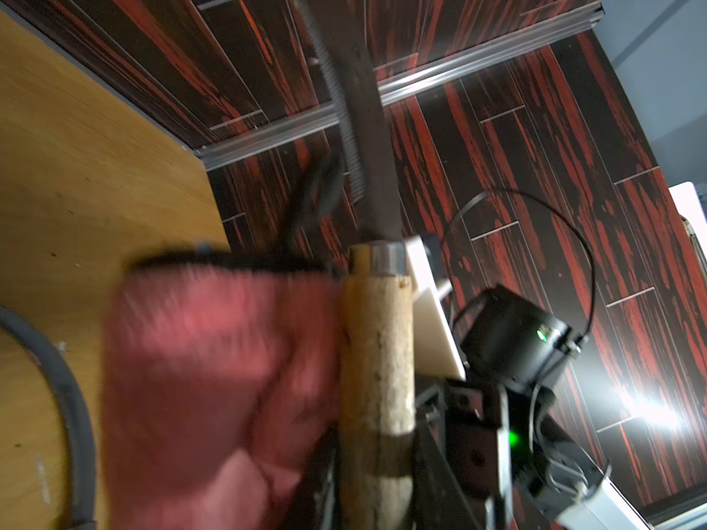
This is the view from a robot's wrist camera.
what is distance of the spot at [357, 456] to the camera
About 7.0 cm
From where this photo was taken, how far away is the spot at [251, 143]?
About 65.2 cm
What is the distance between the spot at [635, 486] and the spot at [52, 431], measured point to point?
About 94.2 cm
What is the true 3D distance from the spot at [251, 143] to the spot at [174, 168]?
About 18.8 cm
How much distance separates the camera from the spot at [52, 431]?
About 22.3 cm
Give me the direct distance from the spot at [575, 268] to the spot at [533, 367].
About 54.3 cm
